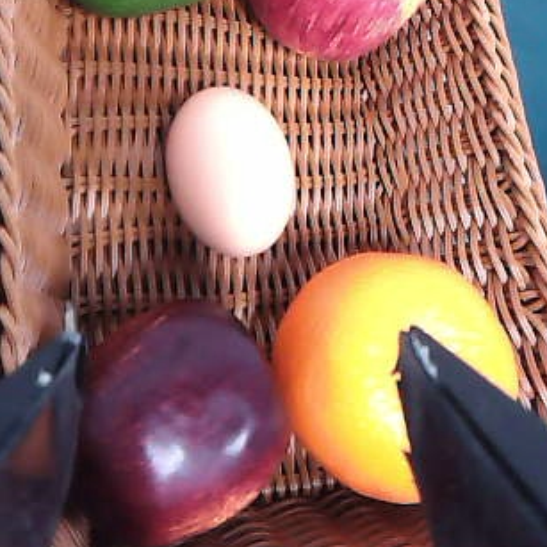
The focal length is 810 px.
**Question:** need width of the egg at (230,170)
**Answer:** 1.7 inches.

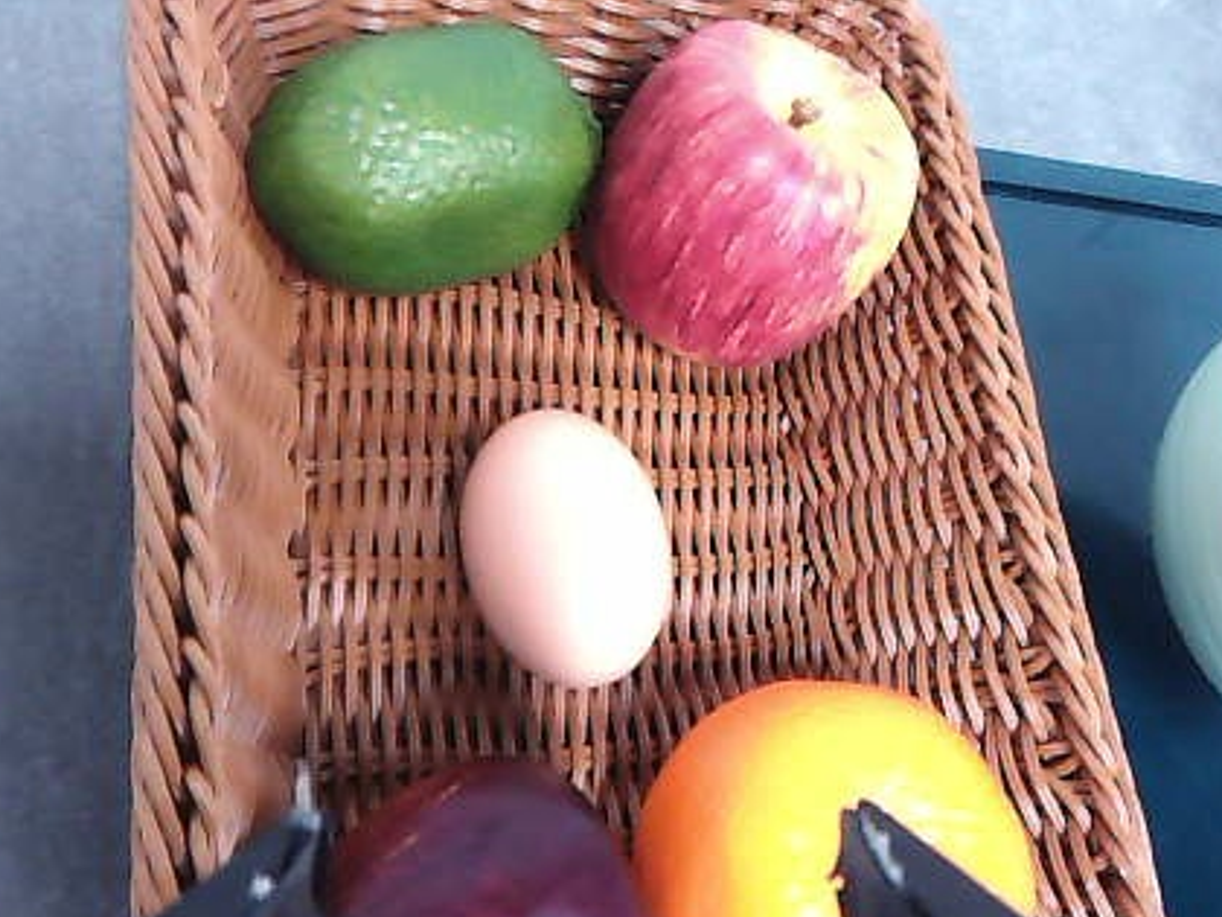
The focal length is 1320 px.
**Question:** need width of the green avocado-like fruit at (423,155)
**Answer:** 2.1 inches.

